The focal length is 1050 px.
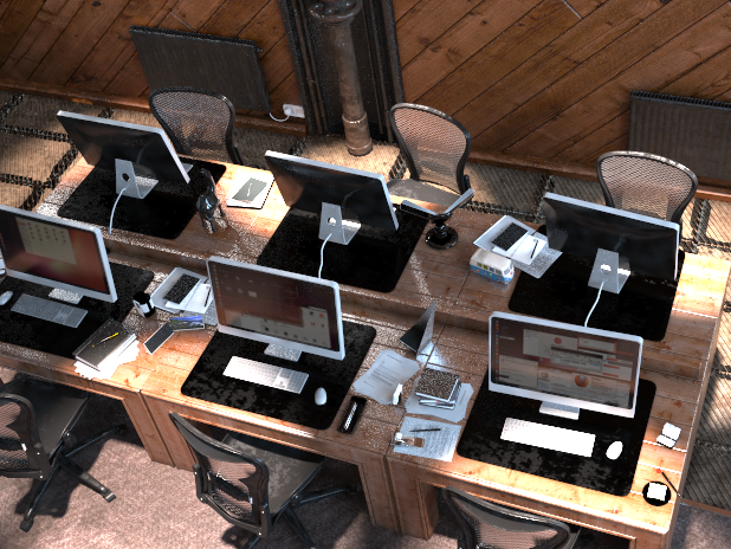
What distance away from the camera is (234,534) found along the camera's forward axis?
18.9 ft

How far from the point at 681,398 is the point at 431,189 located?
7.70ft

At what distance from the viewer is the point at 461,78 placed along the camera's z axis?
7.12m

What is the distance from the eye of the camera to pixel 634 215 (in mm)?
5177

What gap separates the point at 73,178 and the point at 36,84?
2.28 m

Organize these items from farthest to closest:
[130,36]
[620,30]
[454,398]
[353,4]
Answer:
1. [130,36]
2. [353,4]
3. [620,30]
4. [454,398]

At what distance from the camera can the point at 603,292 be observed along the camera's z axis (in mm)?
5587

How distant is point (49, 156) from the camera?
8214 millimetres

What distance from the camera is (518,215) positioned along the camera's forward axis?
23.4 ft

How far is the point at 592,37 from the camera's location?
6.49m

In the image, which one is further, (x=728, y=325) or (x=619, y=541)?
(x=728, y=325)

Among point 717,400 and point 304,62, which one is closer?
point 717,400

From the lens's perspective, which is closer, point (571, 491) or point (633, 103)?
point (571, 491)

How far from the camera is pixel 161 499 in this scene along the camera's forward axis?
5957mm

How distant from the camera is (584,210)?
529 cm

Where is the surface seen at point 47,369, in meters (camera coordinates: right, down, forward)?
(-1.69, 0.51, 5.80)

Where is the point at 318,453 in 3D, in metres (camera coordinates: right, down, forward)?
(-0.23, 0.90, 5.31)

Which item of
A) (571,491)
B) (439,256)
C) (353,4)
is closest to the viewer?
(571,491)

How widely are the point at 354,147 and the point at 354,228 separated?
5.56ft

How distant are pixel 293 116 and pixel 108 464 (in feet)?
10.00

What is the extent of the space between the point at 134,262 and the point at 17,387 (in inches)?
36.8

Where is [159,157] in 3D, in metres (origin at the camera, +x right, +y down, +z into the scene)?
(-1.21, -0.69, 6.33)

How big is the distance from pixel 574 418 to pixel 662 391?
478 mm
